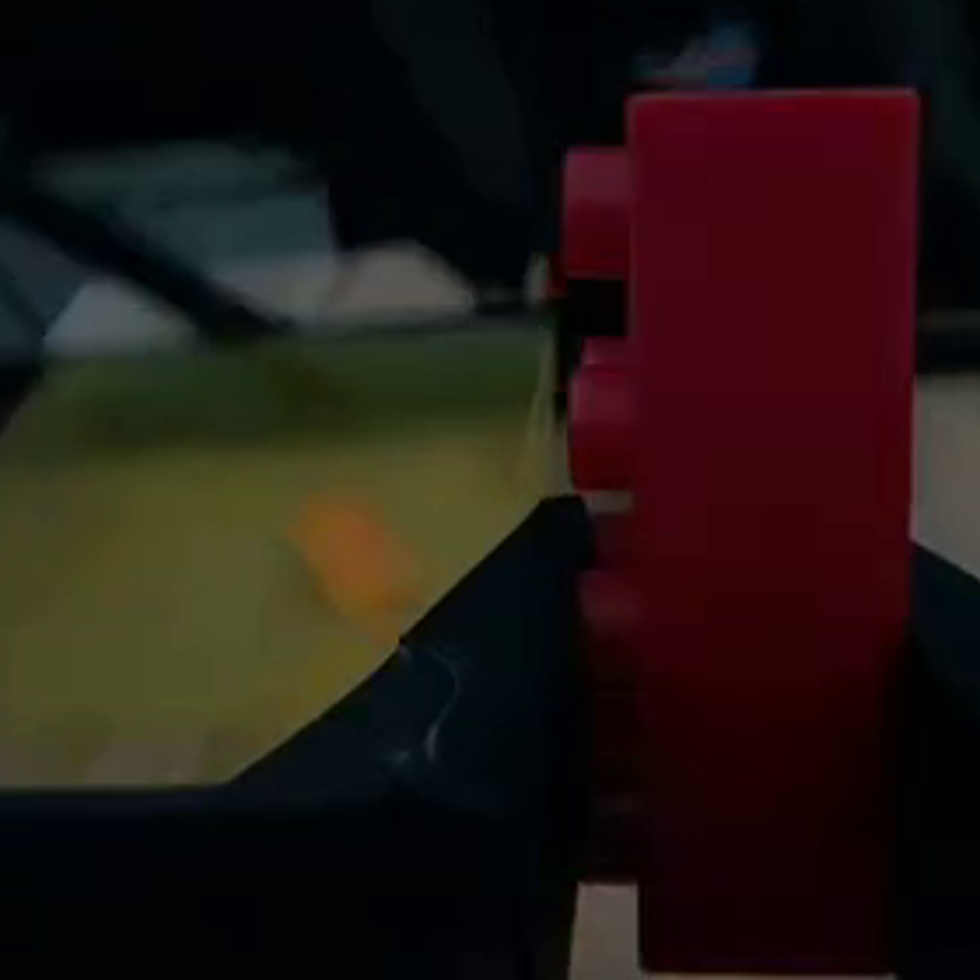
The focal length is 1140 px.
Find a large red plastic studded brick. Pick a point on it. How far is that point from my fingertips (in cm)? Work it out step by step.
Where the fingertips would meet: at (717, 552), depth ≈ 10.9 cm
Large red plastic studded brick: at (761, 509), depth ≈ 7.8 cm
Ahead = object depth - fingertip depth = 7.8 - 10.9 = -3.1 cm
Right of the fingertips ≈ 0.0 cm
Down from the fingertips ≈ -0.8 cm
Straight-line distance = sqrt(ahead^2 + right^2 + down^2) = sqrt((-3.1)^2 + 0.0^2 + (-0.8)^2) = 3.2 cm
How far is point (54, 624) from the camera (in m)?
0.508
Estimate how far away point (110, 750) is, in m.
0.455
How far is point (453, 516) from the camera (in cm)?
53.9
